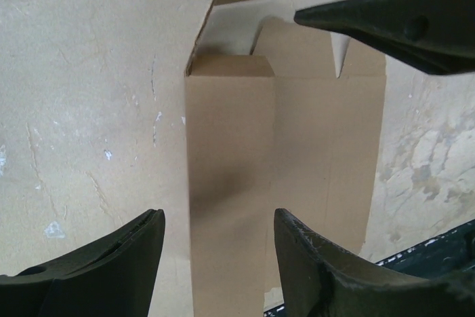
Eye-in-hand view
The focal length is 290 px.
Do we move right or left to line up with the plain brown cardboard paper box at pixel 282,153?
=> right
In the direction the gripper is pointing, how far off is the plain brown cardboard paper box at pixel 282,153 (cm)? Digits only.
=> 11.5
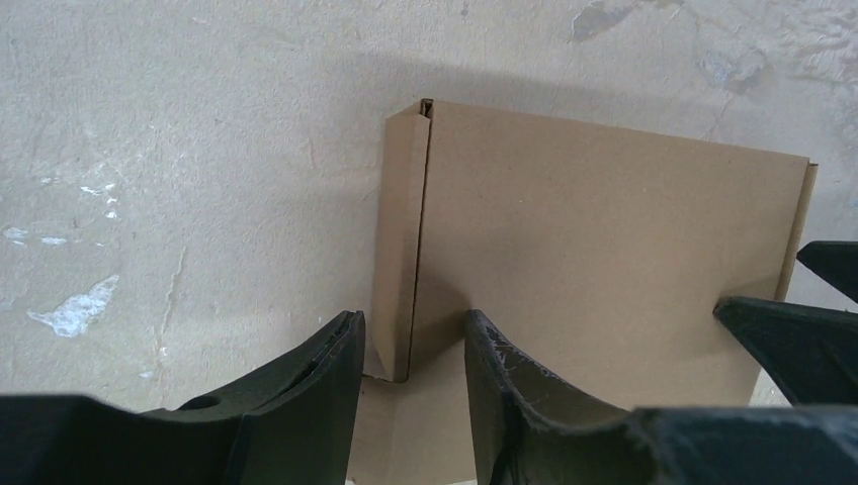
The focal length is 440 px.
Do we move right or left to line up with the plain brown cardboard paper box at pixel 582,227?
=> right
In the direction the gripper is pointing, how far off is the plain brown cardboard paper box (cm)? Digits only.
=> 3.0
